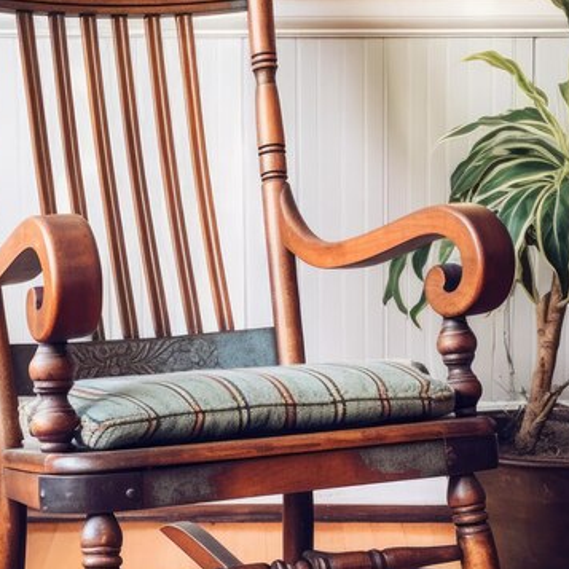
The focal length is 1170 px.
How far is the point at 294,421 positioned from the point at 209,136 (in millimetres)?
1004

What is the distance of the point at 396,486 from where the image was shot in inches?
88.6

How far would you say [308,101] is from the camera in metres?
2.20

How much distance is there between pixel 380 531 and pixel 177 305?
1.88 feet

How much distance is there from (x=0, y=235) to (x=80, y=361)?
0.72m

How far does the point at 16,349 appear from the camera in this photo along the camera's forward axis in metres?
1.48

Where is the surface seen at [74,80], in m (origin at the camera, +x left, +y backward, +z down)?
(0.39, -2.16, -0.37)

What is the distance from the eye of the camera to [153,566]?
1.98 m

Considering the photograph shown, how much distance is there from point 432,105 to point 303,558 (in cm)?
105

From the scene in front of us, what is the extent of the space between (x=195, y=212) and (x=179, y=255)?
21.2 inches

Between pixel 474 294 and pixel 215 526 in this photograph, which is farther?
pixel 215 526

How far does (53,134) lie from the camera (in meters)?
2.19

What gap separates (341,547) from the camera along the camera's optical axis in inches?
82.4

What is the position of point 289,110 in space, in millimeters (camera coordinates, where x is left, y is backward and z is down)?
(-9, -2205, -324)

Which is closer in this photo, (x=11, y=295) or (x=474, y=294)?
(x=474, y=294)

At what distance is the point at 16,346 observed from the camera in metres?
1.49

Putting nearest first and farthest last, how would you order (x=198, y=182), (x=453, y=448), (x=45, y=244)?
1. (x=45, y=244)
2. (x=453, y=448)
3. (x=198, y=182)

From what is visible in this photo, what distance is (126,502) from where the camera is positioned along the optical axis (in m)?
1.21

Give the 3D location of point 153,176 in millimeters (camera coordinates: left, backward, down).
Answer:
(246, -2203, -203)

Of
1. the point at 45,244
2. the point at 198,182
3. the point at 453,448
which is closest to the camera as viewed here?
the point at 45,244

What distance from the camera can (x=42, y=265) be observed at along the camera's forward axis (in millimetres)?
1173

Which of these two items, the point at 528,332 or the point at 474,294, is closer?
the point at 474,294

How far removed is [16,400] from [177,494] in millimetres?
300
